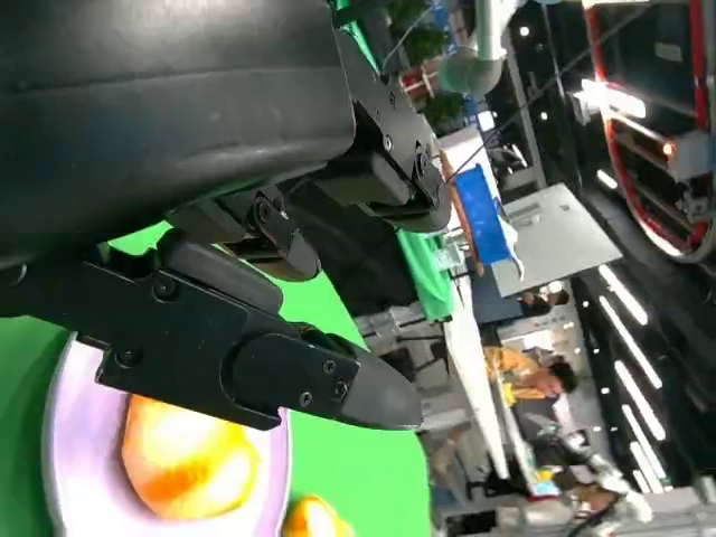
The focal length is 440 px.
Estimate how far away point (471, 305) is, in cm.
169.6
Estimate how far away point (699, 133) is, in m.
4.01
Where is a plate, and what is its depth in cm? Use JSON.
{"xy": [67, 448], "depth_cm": 20.0}
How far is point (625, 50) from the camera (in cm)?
497.7
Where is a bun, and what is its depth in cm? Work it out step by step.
Location: (185, 453)
Endpoints: (119, 449), (257, 488)
Apparent span = sqrt((257 - 119)^2 + (488 - 449)^2) = 143 px
True span: about 8.0 cm
Distance from the camera = focal length * true span / apparent span = 440 * 8.0 / 143 = 24.6 cm
